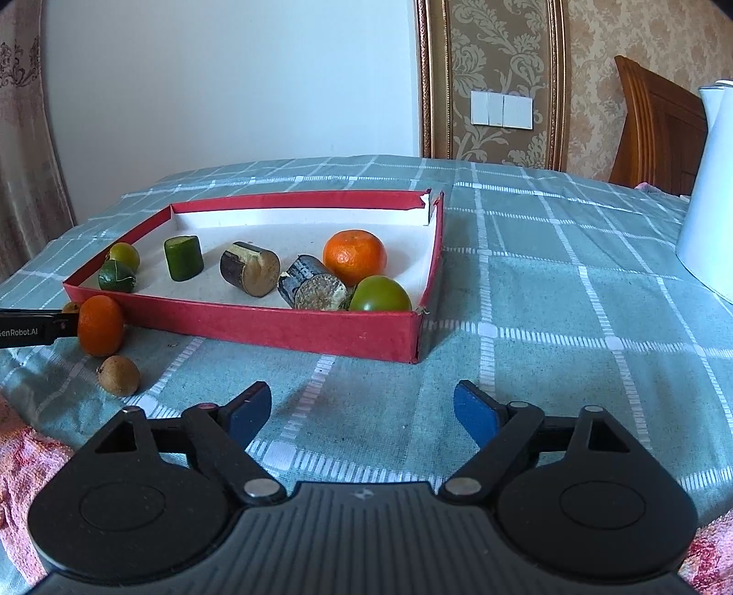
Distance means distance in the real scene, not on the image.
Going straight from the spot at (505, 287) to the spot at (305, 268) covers 0.143 m.
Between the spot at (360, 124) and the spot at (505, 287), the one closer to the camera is the spot at (505, 287).
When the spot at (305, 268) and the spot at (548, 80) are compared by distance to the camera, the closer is the spot at (305, 268).
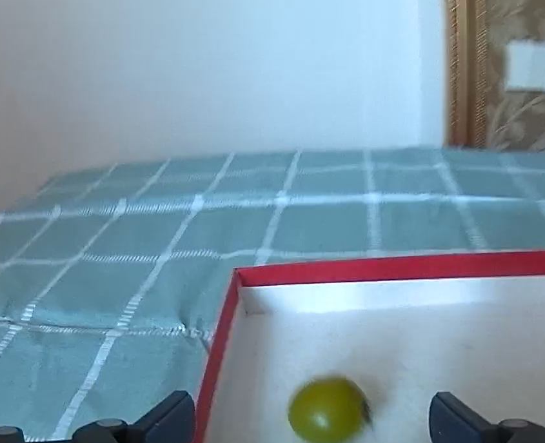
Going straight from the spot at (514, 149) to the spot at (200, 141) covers 0.585 m.
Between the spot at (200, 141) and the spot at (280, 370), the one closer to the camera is the spot at (280, 370).
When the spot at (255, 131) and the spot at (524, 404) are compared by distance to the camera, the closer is the spot at (524, 404).
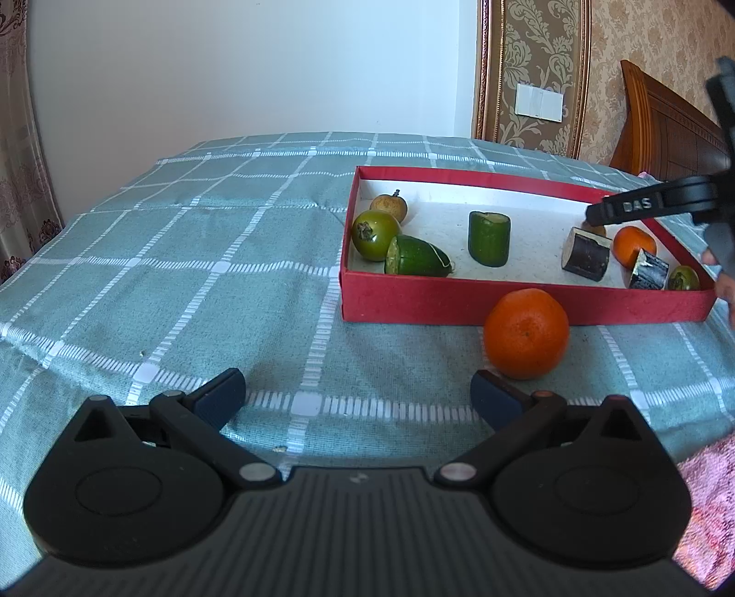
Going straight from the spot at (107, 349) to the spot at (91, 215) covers 0.286 m.
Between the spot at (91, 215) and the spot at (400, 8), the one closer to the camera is the spot at (91, 215).
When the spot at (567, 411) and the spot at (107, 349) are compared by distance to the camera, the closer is the spot at (567, 411).
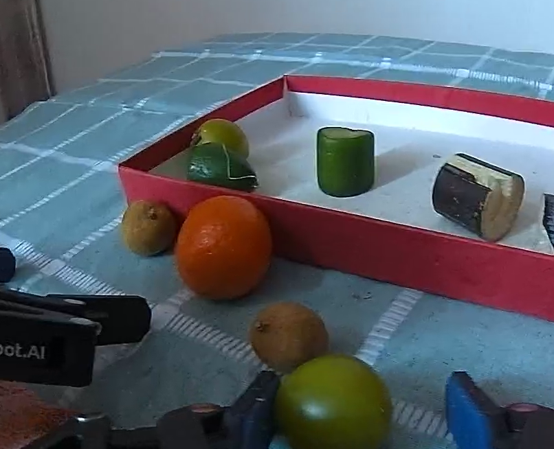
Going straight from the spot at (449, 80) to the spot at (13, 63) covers 1.040 m.
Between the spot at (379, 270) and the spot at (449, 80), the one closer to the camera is the spot at (379, 270).
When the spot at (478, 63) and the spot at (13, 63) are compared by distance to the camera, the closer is the spot at (478, 63).
